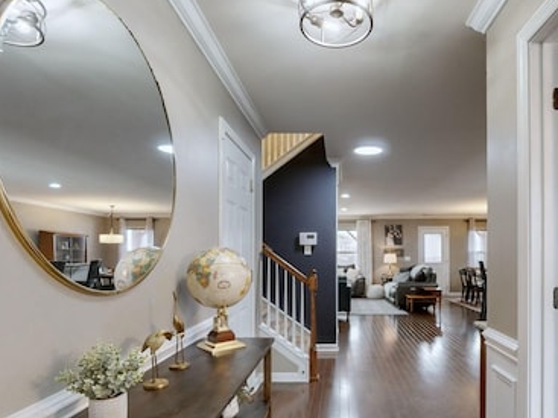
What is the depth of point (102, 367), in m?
1.00
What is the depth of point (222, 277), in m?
1.78
